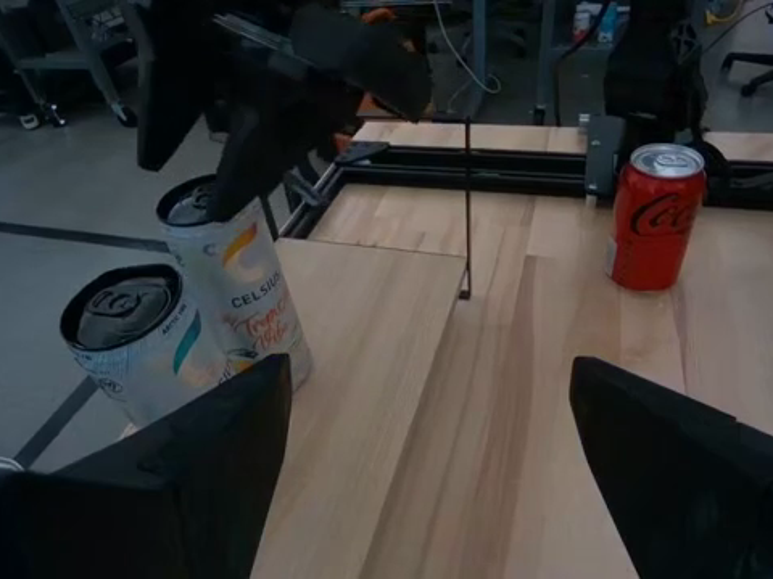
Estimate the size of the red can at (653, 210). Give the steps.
Physical span: about 13.1 cm
Edge pixels: (628, 288), (676, 145)
Span in the image = sqrt((676 - 628)^2 + (288 - 145)^2) = 151 px
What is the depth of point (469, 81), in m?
3.203
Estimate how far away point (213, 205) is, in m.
0.228
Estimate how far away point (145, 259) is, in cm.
217.7
